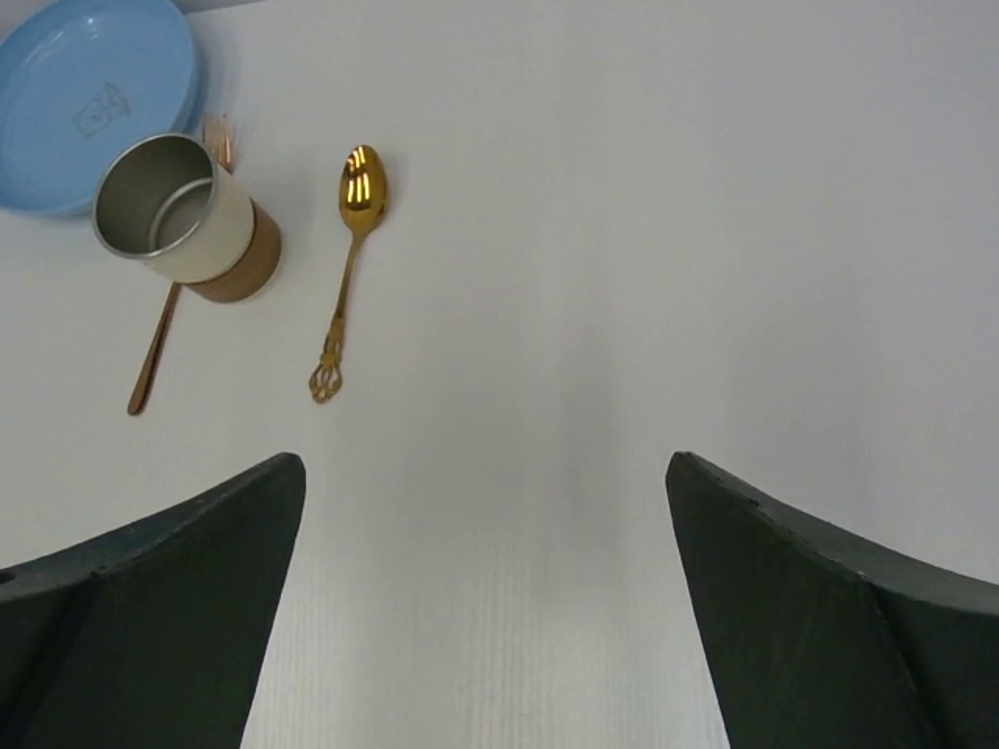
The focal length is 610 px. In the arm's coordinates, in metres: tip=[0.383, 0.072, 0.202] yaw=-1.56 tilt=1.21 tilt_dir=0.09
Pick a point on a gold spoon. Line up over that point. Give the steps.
Gold spoon: at (362, 180)
Where the gripper would land: (560, 528)
Error right in the image ≈ -0.114 m
Error up in the image ≈ 0.209 m
Image right, in the arm's axes = (cos(yaw), sin(yaw)) = (cos(-1.56), sin(-1.56)) = (0.011, -1.000)
Image up, in the arm's axes = (-sin(yaw), cos(yaw)) = (1.000, 0.011)
Move = error right × image right + error up × image up = -0.114 × (0.011, -1.000) + 0.209 × (1.000, 0.011) = (0.208, 0.116) m
New position = tip + move = (0.383, 0.072) + (0.208, 0.116) = (0.591, 0.188) m
Length of the move = √(0.208² + 0.116²) = 0.238 m
Lined up already (within 0.02 m)? 0.238 ≥ 0.02, so no
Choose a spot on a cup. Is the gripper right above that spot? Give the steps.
Cup: at (172, 211)
Where the gripper would land: (560, 528)
Error right in the image ≈ -0.225 m
Error up in the image ≈ 0.186 m
Image right, in the arm's axes = (cos(yaw), sin(yaw)) = (cos(-1.56), sin(-1.56)) = (0.011, -1.000)
Image up, in the arm's axes = (-sin(yaw), cos(yaw)) = (1.000, 0.011)
Move = error right × image right + error up × image up = -0.225 × (0.011, -1.000) + 0.186 × (1.000, 0.011) = (0.184, 0.227) m
New position = tip + move = (0.383, 0.072) + (0.184, 0.227) = (0.567, 0.299) m
Length of the move = √(0.184² + 0.227²) = 0.292 m
Lined up (within 0.02 m)? 0.292 ≥ 0.02, so no
